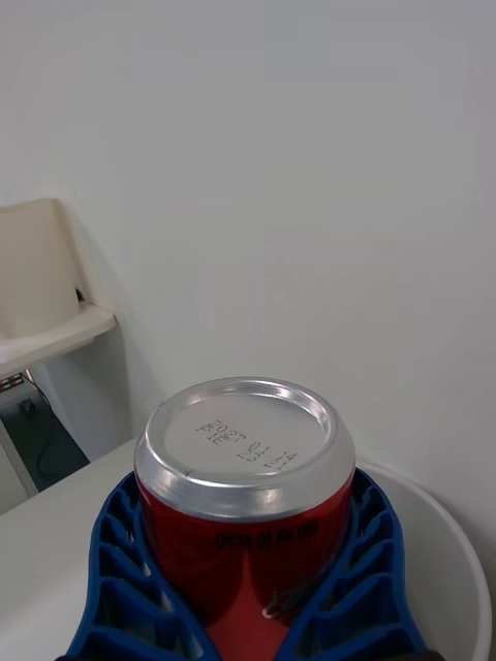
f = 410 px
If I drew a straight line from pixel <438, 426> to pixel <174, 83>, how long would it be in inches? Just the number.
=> 14.9
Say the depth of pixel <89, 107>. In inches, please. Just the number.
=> 21.3
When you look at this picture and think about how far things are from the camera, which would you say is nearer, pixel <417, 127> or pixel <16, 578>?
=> pixel <417, 127>
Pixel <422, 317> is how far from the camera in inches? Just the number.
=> 10.5
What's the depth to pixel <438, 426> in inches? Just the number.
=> 11.5
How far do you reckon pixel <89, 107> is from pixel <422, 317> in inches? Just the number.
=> 20.4
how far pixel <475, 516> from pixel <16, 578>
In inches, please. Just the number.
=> 24.8
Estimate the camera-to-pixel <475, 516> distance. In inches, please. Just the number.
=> 11.6
